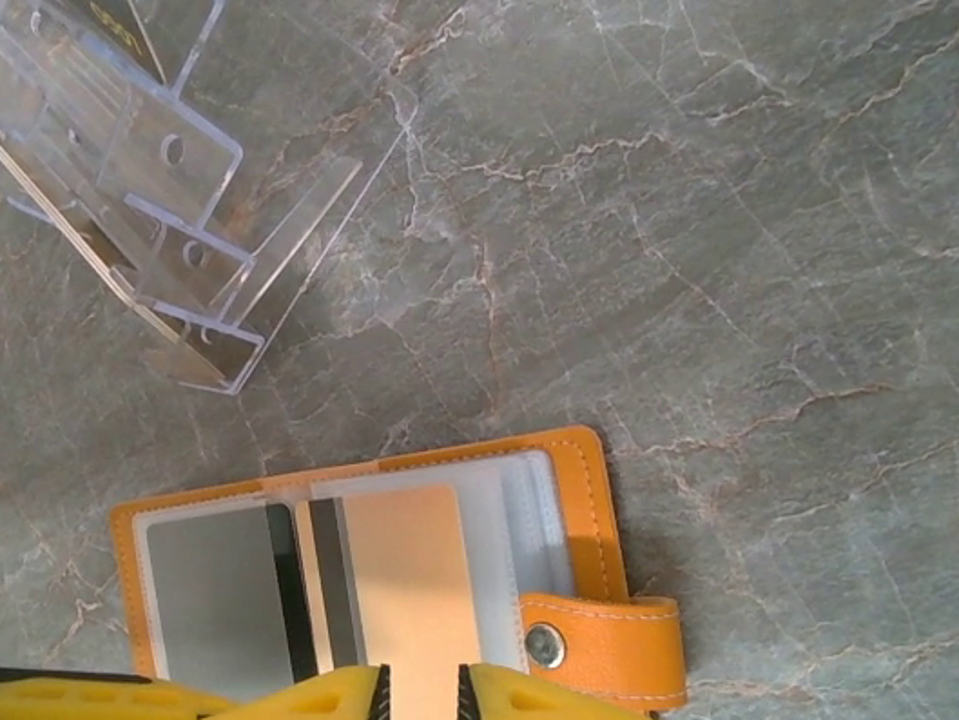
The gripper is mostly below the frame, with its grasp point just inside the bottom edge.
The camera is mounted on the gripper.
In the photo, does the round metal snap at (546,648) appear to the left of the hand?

no

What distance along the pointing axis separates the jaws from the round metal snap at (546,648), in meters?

0.048

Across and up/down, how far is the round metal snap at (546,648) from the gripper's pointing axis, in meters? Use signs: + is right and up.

[0.026, -0.037]

